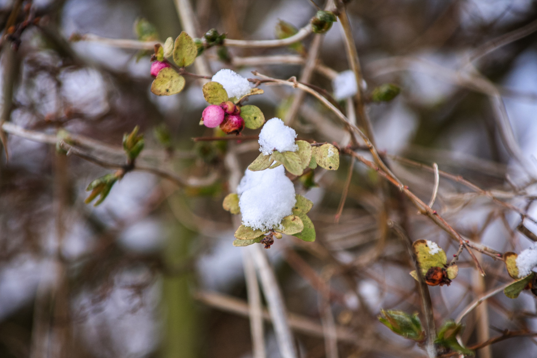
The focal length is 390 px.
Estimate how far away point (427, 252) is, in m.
0.141
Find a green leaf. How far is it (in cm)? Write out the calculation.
Location: (403, 324)
Edge pixels: (380, 312), (425, 334)
Apparent span = sqrt((425 - 380)^2 + (334 - 312)^2) = 50 px
Real span ≈ 1.9 cm
Distance from the camera = focal length * real span / apparent span = 390 * 1.9 / 50 = 14.8 cm
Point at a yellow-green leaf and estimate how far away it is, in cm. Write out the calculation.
Location: (428, 256)
Edge pixels: (413, 243), (443, 267)
Apparent span = sqrt((443 - 413)^2 + (267 - 243)^2) = 38 px
Real span ≈ 1.4 cm
Distance from the camera = focal length * real span / apparent span = 390 * 1.4 / 38 = 14.4 cm
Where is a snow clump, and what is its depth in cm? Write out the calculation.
Location: (266, 197)
Edge pixels: (253, 228), (279, 165)
Apparent span = sqrt((279 - 253)^2 + (228 - 165)^2) = 68 px
Real span ≈ 2.5 cm
Distance from the camera = focal length * real span / apparent span = 390 * 2.5 / 68 = 14.3 cm
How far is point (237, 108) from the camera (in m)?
0.137
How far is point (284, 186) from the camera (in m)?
0.143
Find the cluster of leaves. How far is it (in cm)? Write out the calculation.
Location: (284, 227)
Edge pixels: (224, 208), (312, 224)
Apparent span = sqrt((312 - 224)^2 + (224 - 208)^2) = 89 px
Real span ≈ 3.1 cm
Distance from the camera = focal length * real span / apparent span = 390 * 3.1 / 89 = 13.6 cm
